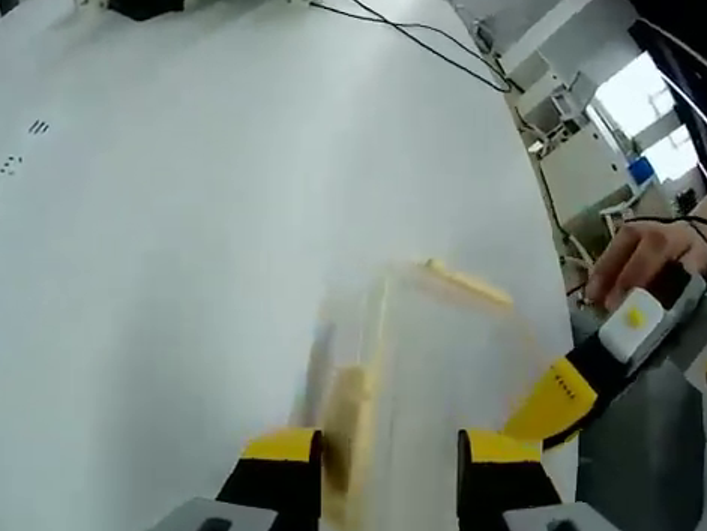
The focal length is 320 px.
Does this frame include the white table? Yes or no?
=> yes
